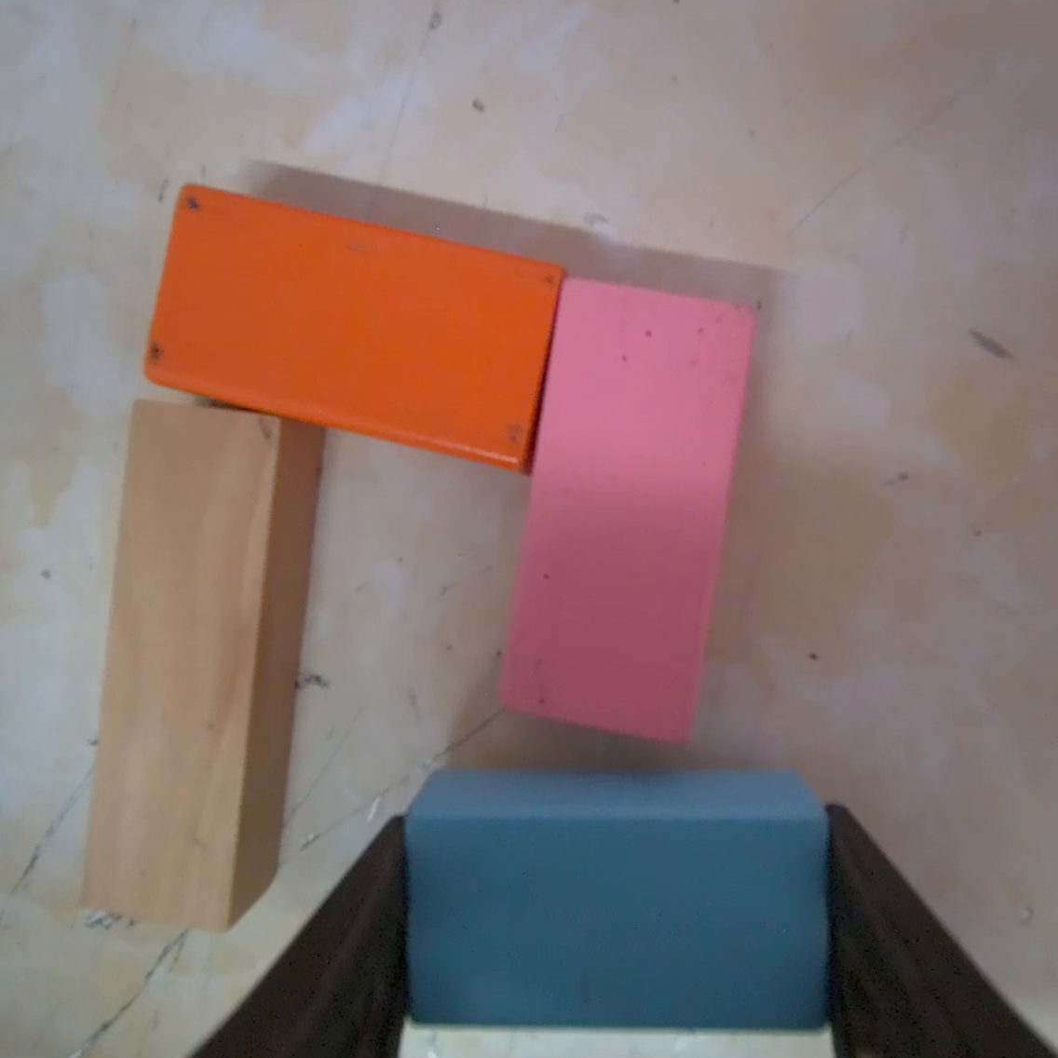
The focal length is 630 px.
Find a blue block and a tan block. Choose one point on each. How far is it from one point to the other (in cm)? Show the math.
Blue block: at (617, 898), depth ~ 8.1 cm
Tan block: at (196, 659), depth ~ 9.7 cm
Offset across the image ~ 7.0 cm
Depth offset = 9.7 - 8.1 = 1.6 cm
Total distance = sqrt(offset across the image**2 + depth offset**2) = sqrt(7.0**2 + 1.6**2) = 7.2 cm
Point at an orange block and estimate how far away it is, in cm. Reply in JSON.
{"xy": [351, 325], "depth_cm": 9.4}
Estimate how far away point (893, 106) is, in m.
0.10
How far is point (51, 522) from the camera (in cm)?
11.2
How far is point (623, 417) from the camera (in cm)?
9.1
